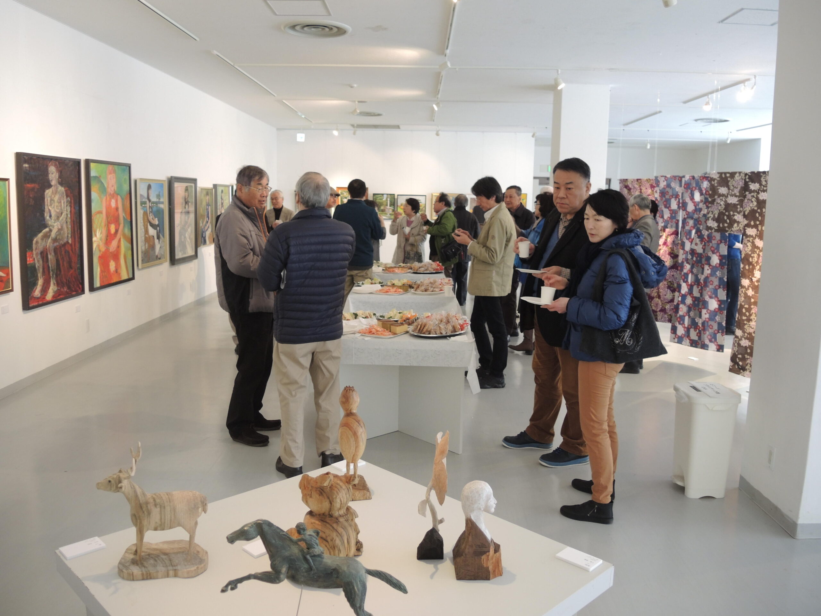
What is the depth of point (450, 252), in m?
8.025
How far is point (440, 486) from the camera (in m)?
1.534
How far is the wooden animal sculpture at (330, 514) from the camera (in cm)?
155.2
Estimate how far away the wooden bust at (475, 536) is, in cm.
150.6
